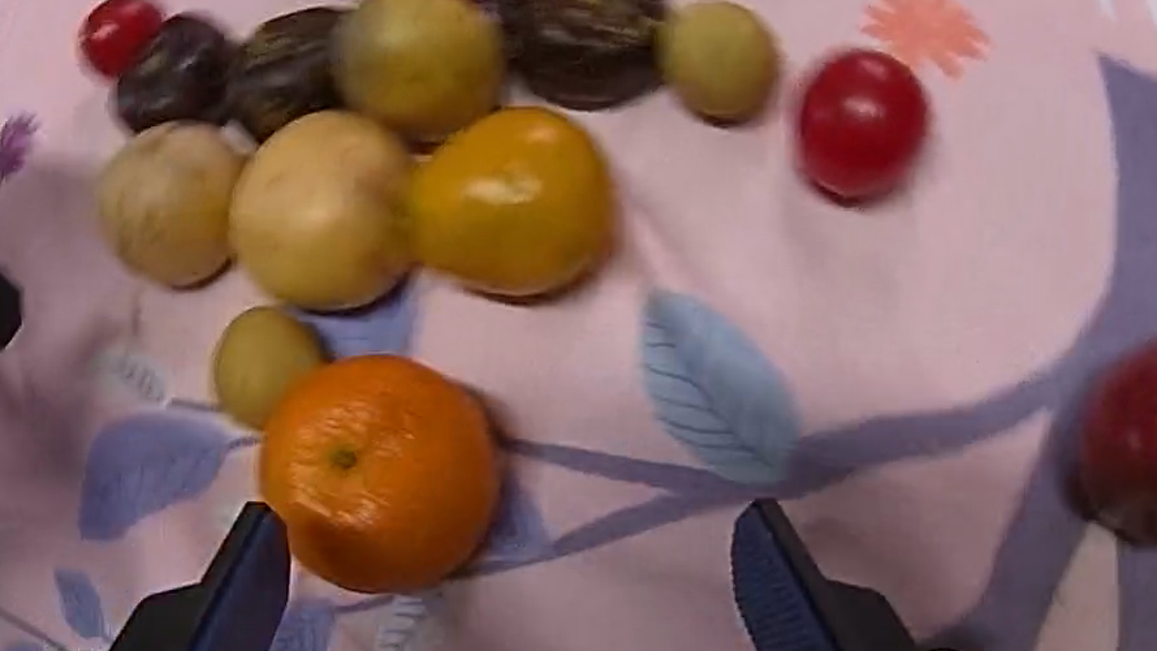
Q1. Suppose the fingers open to 27 millimeters. Is the orange fruit at (378, 456) narrow enough to slip between them? (yes/no)
A1. No

Q2. If the camera stays put, does the orange fruit at (378, 456) need to go right or left to end up horizontally centred?
A2. Right

